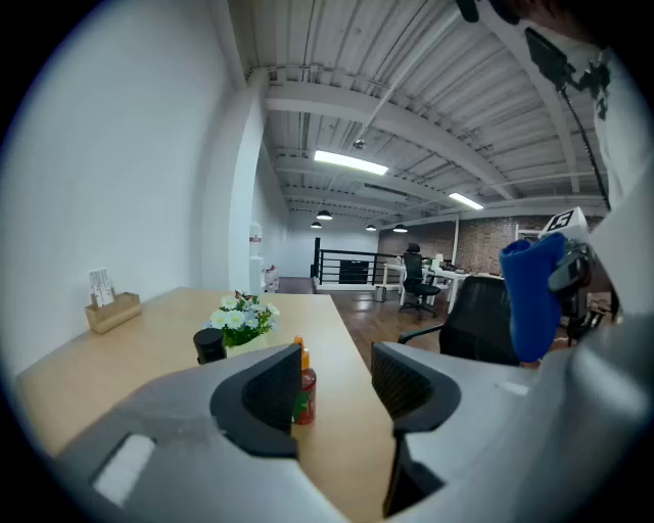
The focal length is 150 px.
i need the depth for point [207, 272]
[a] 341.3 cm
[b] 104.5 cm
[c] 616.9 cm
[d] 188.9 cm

b

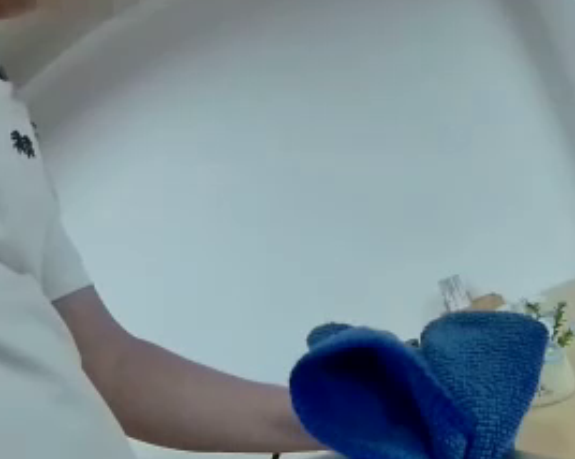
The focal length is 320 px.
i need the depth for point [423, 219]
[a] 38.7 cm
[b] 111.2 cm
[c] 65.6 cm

b

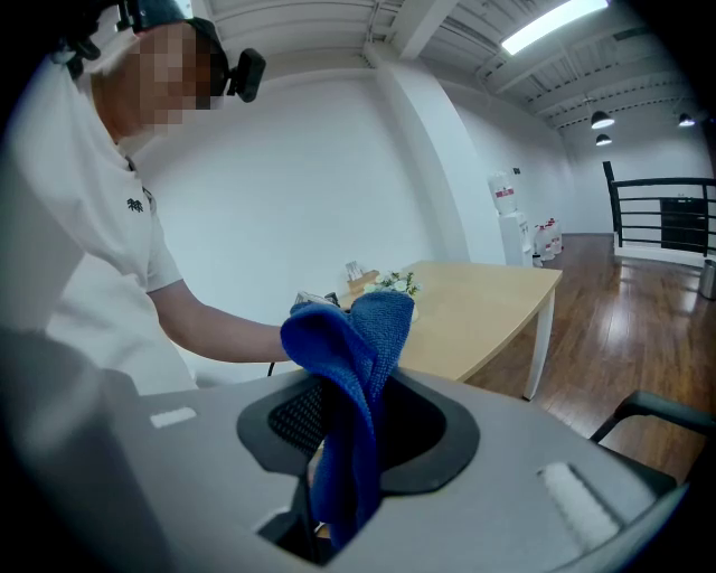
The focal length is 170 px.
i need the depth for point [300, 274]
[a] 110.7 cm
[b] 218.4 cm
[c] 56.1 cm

a

